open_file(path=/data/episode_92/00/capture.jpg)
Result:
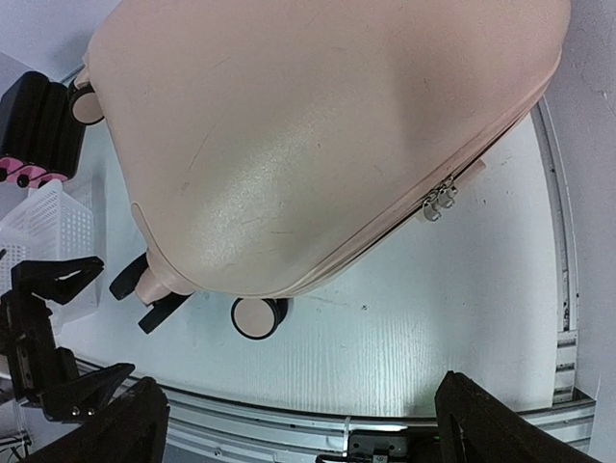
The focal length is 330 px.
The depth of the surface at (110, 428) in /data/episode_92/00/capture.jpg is 6.4 cm.
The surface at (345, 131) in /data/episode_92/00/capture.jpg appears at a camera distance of 15.0 cm.
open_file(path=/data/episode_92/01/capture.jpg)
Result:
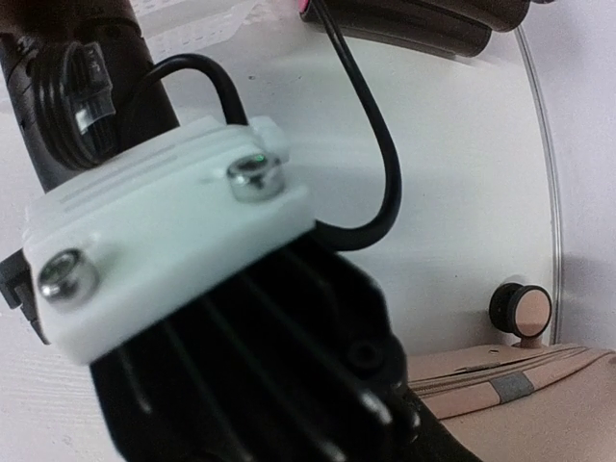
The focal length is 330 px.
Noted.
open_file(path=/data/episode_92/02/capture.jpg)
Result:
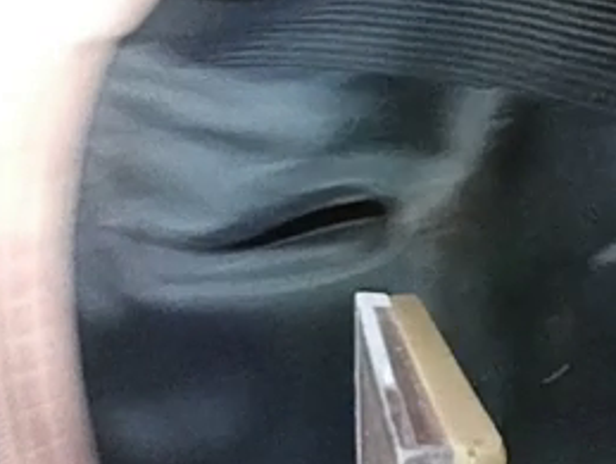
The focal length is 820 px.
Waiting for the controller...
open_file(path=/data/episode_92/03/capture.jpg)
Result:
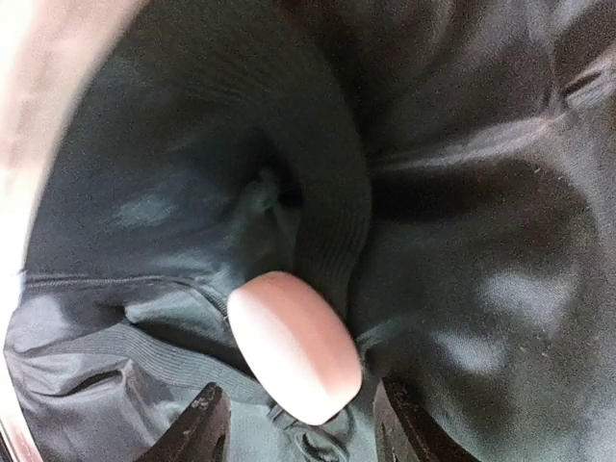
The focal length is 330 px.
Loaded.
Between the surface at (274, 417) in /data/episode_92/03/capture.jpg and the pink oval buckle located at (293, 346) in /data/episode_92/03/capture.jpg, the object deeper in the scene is the surface at (274, 417) in /data/episode_92/03/capture.jpg.
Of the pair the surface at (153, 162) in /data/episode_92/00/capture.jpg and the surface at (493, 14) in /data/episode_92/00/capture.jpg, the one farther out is the surface at (153, 162) in /data/episode_92/00/capture.jpg.
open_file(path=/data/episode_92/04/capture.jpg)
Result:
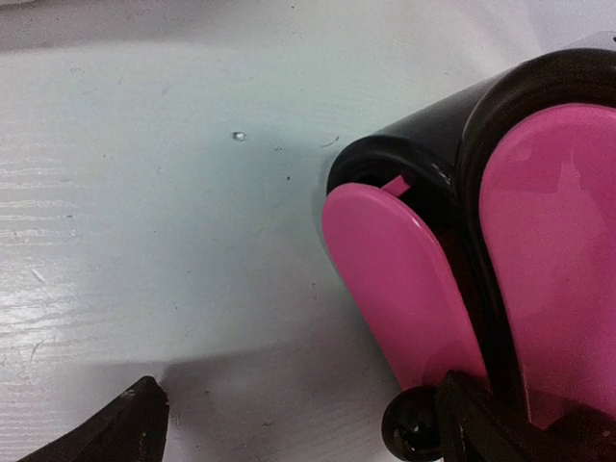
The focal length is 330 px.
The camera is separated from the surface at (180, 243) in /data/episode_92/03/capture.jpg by 10.3 cm.
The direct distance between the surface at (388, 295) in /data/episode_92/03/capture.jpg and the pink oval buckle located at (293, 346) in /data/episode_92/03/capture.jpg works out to 3.1 cm.
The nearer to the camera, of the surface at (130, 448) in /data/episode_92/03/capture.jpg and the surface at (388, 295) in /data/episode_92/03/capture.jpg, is the surface at (388, 295) in /data/episode_92/03/capture.jpg.
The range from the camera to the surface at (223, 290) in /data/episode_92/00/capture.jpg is 16.8 cm.
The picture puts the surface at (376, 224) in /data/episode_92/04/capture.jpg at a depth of 9.0 cm.
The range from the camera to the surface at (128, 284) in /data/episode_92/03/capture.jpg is 12.1 cm.
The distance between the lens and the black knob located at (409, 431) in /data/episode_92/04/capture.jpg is 9.4 cm.
